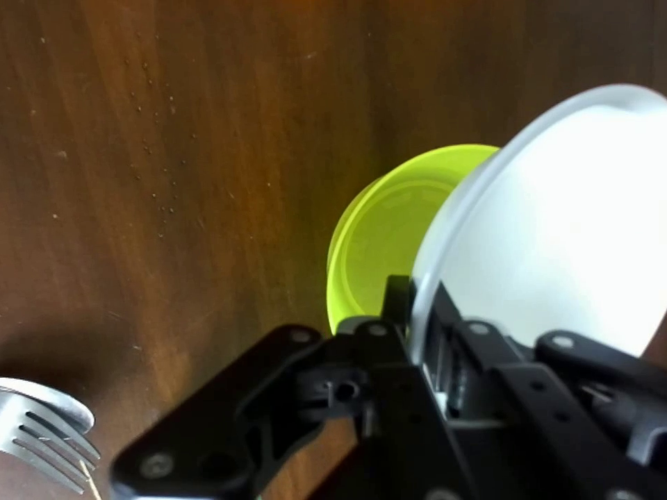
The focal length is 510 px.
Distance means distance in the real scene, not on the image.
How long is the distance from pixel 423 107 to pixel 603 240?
101 millimetres

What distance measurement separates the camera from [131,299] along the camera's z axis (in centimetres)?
23.2

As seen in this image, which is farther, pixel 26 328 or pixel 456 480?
pixel 26 328

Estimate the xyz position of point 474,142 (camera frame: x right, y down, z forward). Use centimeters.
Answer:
(7.1, -5.4, 25.8)

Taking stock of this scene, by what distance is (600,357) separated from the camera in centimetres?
11.6

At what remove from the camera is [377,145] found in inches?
9.69

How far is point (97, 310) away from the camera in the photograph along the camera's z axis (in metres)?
0.229

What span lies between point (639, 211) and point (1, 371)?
0.897ft

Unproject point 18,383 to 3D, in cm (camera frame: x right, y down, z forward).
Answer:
(-13.8, 5.9, 21.9)

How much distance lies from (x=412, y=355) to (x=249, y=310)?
134mm

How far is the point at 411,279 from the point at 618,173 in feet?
0.301

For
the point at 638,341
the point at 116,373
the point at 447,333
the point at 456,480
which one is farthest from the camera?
the point at 116,373

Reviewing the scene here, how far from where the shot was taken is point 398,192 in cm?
25.2

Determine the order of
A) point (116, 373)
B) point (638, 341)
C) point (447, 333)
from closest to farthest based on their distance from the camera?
1. point (447, 333)
2. point (638, 341)
3. point (116, 373)

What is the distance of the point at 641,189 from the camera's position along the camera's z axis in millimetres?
188

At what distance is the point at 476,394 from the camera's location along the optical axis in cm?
11.3

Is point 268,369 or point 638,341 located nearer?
point 268,369

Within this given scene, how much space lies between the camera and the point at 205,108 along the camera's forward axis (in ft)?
0.730

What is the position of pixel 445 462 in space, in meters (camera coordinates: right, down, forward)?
(0.017, 0.032, 0.076)

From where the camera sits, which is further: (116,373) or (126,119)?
(116,373)

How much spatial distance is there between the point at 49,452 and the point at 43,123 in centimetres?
14.8

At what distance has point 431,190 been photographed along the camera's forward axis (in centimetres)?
25.5

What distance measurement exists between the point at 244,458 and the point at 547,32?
0.252 metres
